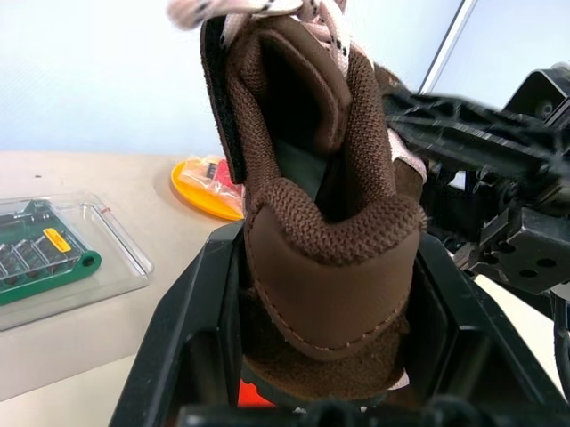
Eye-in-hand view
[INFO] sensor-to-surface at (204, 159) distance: 569 mm
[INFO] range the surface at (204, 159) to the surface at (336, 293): 537 mm
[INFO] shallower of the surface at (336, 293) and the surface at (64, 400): The surface at (336, 293)
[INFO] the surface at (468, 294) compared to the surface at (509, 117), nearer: The surface at (468, 294)
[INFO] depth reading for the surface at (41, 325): 271 mm
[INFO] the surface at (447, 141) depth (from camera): 109 mm
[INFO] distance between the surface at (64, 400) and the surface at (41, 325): 70 mm
